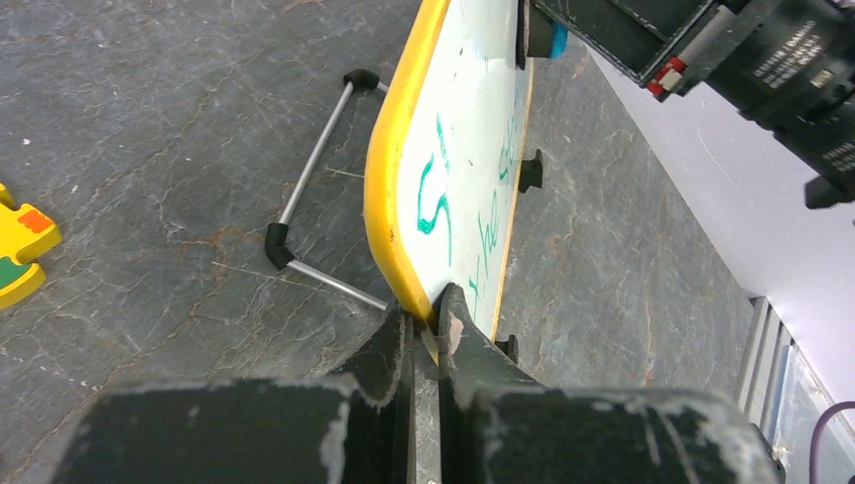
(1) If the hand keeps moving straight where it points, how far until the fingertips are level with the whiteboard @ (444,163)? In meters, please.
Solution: 0.020 m
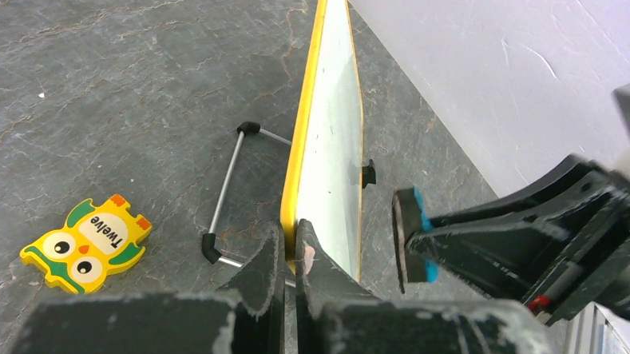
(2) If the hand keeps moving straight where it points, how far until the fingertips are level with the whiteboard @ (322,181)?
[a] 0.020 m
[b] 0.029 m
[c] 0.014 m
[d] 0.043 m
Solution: [d] 0.043 m
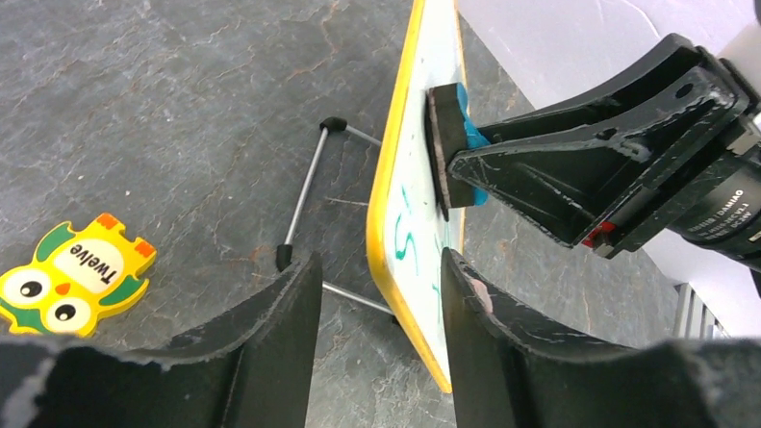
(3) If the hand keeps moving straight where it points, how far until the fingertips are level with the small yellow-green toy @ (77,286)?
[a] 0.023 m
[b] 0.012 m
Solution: [a] 0.023 m
